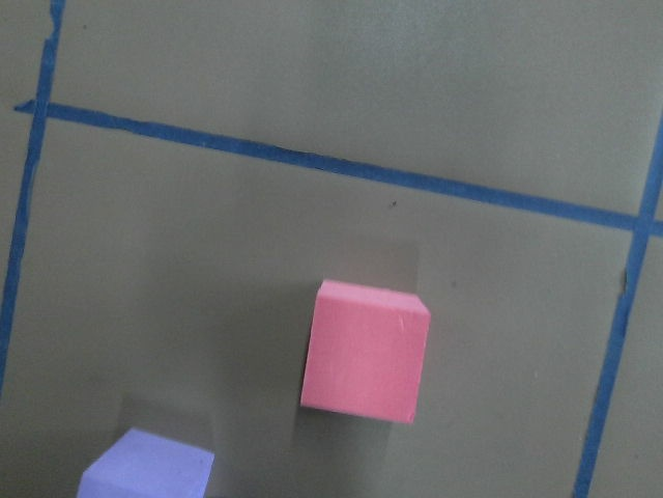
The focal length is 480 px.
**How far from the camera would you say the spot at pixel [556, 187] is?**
12.0 inches

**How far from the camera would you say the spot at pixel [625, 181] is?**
12.0 inches

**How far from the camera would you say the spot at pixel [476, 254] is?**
12.2 inches

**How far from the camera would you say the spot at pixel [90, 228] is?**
12.7 inches

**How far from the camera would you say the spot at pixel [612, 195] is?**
12.0 inches

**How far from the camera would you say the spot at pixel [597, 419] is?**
12.3 inches

